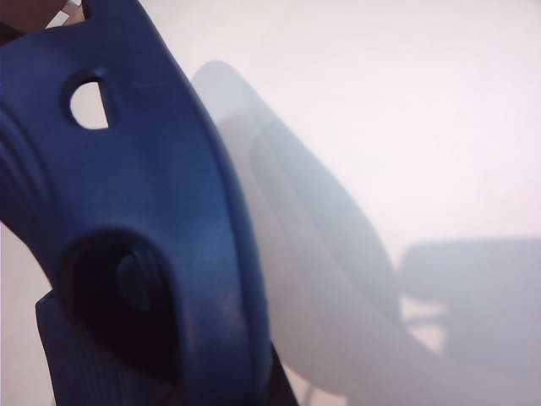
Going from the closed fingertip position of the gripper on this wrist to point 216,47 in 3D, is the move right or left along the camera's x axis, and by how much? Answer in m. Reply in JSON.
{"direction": "left", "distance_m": 0.045}

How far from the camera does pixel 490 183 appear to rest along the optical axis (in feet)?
0.58

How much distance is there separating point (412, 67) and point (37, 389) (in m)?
0.47

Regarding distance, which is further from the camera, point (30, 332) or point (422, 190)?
point (30, 332)

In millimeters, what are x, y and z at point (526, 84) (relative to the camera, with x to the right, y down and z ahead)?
(117, -55, 179)

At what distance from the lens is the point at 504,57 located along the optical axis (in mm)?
189

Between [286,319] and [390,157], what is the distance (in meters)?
0.11

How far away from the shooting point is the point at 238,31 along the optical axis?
0.34m

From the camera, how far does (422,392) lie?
0.17 meters

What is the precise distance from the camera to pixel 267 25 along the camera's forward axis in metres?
0.32

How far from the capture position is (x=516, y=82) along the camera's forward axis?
0.18 metres

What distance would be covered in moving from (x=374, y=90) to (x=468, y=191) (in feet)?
0.28

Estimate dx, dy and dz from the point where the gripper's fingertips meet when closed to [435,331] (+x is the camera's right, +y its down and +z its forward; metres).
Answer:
(0.082, 0.022, 0.081)

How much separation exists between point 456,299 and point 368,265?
4.6 cm

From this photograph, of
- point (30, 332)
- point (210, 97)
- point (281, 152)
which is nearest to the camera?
point (281, 152)

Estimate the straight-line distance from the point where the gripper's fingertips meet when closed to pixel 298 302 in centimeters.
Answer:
13.6

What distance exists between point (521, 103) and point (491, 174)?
0.04m

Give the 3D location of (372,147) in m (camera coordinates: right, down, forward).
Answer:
(0.056, -0.031, 0.224)

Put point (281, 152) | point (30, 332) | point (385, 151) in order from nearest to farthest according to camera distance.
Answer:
point (385, 151)
point (281, 152)
point (30, 332)

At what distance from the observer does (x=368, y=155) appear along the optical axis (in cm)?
22.4

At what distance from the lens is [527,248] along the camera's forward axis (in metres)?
0.16

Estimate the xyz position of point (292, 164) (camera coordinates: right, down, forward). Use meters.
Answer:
(0.012, -0.025, 0.260)

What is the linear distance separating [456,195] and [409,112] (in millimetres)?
56

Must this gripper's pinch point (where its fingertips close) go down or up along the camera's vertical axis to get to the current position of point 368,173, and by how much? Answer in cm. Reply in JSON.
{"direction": "up", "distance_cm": 5.3}

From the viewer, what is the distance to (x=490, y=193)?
17.7 centimetres

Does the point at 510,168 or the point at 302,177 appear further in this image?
the point at 302,177

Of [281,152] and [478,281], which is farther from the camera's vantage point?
[281,152]
